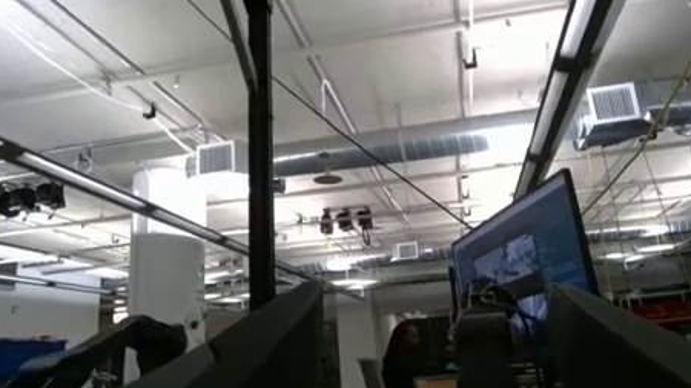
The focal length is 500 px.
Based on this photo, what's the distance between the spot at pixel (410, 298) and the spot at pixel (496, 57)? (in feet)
8.7 feet.
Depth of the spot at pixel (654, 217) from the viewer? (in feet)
15.9 feet.
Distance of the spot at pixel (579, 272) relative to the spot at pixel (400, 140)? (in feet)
8.3 feet.
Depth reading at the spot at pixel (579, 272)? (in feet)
3.4 feet.
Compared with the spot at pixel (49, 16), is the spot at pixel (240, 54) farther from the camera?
No.
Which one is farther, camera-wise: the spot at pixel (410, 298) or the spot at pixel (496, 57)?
The spot at pixel (410, 298).
